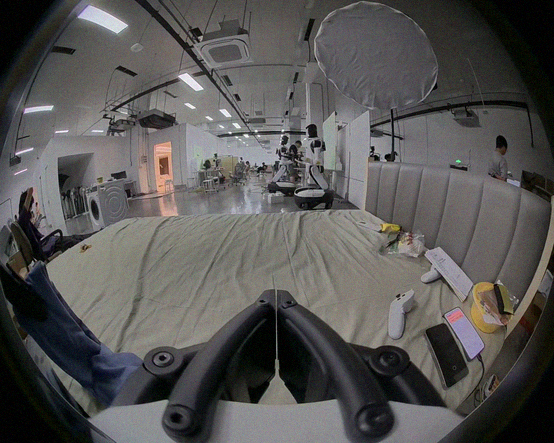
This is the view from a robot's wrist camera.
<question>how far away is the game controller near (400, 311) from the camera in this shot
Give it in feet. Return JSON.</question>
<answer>{"result_ft": 0.8}</answer>
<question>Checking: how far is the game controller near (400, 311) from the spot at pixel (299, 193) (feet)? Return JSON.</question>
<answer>{"result_ft": 9.1}</answer>
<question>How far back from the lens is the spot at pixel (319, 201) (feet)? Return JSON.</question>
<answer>{"result_ft": 9.2}</answer>
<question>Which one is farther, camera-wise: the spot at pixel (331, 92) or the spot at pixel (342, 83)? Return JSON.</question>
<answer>{"result": "spot at pixel (331, 92)"}</answer>
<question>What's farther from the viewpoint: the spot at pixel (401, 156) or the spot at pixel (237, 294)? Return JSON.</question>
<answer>{"result": "spot at pixel (401, 156)"}</answer>
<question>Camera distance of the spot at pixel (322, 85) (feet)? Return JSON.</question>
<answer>{"result_ft": 15.2}</answer>
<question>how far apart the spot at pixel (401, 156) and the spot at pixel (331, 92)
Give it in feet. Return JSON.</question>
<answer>{"result_ft": 13.7}</answer>
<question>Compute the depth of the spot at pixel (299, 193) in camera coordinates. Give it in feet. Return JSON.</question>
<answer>{"result_ft": 9.6}</answer>
